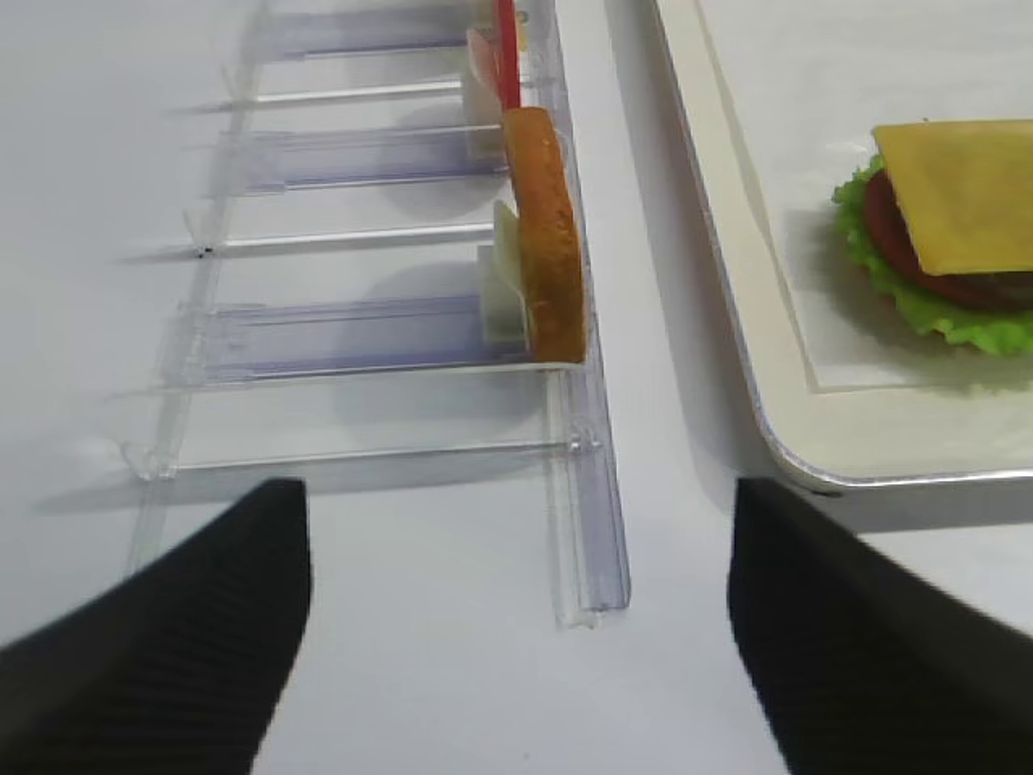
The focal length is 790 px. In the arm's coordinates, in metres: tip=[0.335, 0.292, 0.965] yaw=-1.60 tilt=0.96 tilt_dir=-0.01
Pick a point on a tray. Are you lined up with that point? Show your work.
Tray: pixel (945, 427)
Where the gripper would land if lowered vertically: (531, 717)
Error right in the picture ≈ 0.160 m
Error up in the picture ≈ 0.100 m
Picture right, in the arm's axes = (cos(yaw), sin(yaw)) = (cos(-1.60), sin(-1.60)) = (-0.029, -1.000)
Picture up, in the arm's axes = (-sin(yaw), cos(yaw)) = (1.000, -0.029)
Move = error right × picture right + error up × picture up = 0.160 × (-0.029, -1.000) + 0.100 × (1.000, -0.029) = (0.095, -0.163) m
New position = tip + move = (0.335, 0.292) + (0.095, -0.163) = (0.430, 0.129) m
Length of the move = √(0.095² + (-0.163)²) = 0.189 m
Lined up (within 0.02 m)? 0.189 ≥ 0.02, so no
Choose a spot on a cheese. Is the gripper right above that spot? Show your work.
Cheese: pixel (959, 173)
Where the gripper would land if lowered vertically: (531, 717)
Error right in the picture ≈ 0.175 m
Error up in the picture ≈ 0.190 m
Picture right, in the arm's axes = (cos(yaw), sin(yaw)) = (cos(-1.60), sin(-1.60)) = (-0.029, -1.000)
Picture up, in the arm's axes = (-sin(yaw), cos(yaw)) = (1.000, -0.029)
Move = error right × picture right + error up × picture up = 0.175 × (-0.029, -1.000) + 0.190 × (1.000, -0.029) = (0.185, -0.181) m
New position = tip + move = (0.335, 0.292) + (0.185, -0.181) = (0.520, 0.111) m
Length of the move = √(0.185² + (-0.181)²) = 0.259 m
Lined up (within 0.02 m)? 0.259 ≥ 0.02, so no
